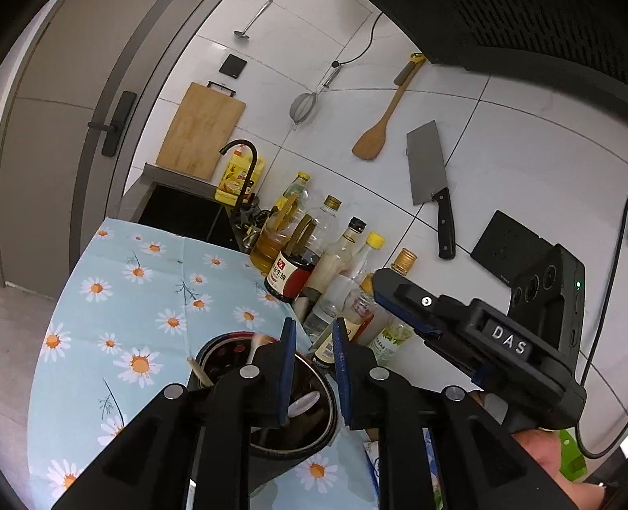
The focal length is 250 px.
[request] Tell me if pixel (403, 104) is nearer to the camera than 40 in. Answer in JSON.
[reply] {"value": true}
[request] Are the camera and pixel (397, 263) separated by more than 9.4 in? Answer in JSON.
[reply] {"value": true}
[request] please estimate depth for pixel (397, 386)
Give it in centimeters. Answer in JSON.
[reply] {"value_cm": 7}
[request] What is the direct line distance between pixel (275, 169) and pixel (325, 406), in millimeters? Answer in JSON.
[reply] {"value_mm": 986}
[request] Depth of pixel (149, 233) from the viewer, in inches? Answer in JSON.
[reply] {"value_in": 20}
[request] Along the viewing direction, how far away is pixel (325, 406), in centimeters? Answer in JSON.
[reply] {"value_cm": 16}
